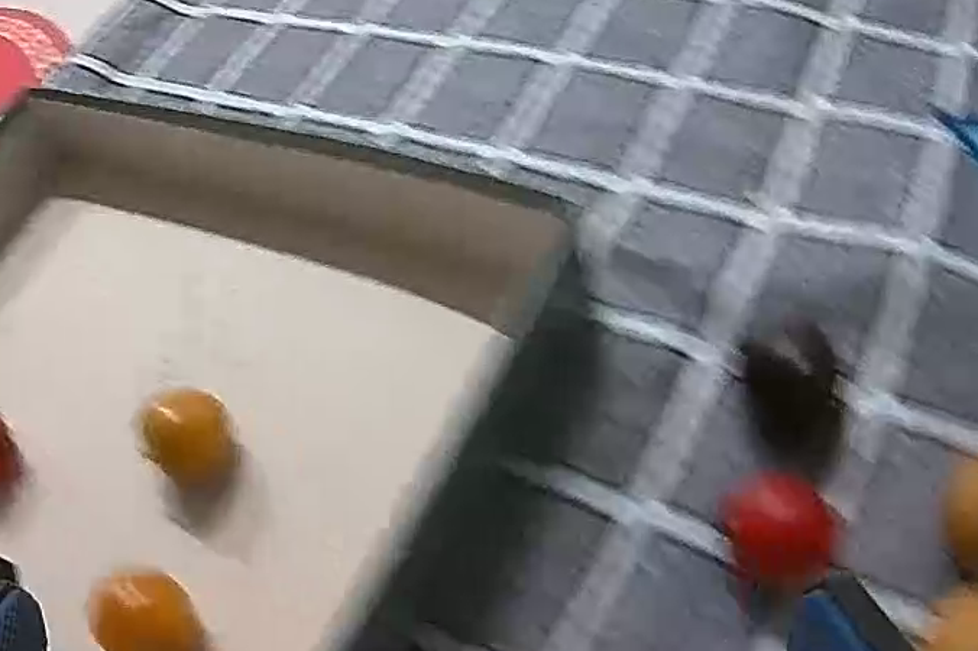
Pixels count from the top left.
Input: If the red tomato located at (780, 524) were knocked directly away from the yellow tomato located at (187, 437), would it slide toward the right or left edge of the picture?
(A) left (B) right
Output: B
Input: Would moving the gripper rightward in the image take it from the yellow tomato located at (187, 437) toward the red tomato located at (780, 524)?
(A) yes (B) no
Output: A
